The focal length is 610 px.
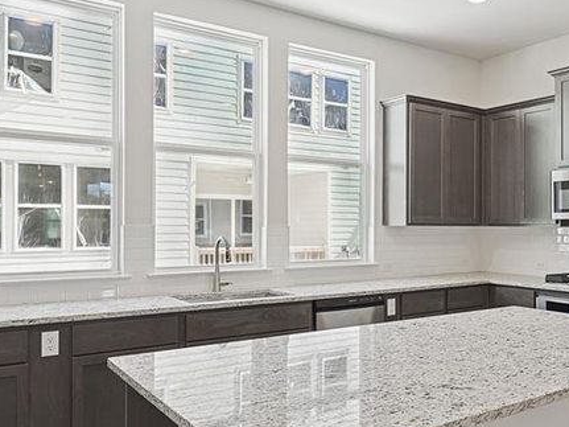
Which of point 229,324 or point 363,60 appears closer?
point 229,324

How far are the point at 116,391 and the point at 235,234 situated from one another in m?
1.50

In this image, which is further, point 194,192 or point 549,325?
point 194,192

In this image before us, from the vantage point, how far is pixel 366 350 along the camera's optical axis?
2147mm

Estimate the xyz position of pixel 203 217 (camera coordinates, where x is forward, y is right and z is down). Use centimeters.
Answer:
(438, -56, 3)

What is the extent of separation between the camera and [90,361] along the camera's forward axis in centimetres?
329

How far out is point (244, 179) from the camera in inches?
180

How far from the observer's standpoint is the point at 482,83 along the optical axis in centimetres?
593

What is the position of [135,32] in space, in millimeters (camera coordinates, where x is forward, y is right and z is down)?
(4051, -955, -1170)

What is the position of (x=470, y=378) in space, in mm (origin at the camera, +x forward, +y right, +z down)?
(1736, 549, 486)

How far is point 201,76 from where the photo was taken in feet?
14.4

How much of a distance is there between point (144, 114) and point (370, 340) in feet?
7.95

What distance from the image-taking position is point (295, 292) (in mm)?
4228

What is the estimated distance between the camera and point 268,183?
4581 mm

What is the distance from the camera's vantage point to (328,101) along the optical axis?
5.05 m

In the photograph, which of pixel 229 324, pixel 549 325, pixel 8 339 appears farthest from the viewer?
pixel 229 324

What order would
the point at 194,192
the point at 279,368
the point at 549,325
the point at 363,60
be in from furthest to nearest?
the point at 363,60 > the point at 194,192 > the point at 549,325 > the point at 279,368

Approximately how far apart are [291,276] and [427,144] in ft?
5.31

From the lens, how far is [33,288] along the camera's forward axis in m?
3.66

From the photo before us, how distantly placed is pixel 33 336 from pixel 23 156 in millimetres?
1180

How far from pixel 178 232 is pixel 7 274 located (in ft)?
3.56

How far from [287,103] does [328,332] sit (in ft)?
8.37

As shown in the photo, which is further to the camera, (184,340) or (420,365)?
(184,340)
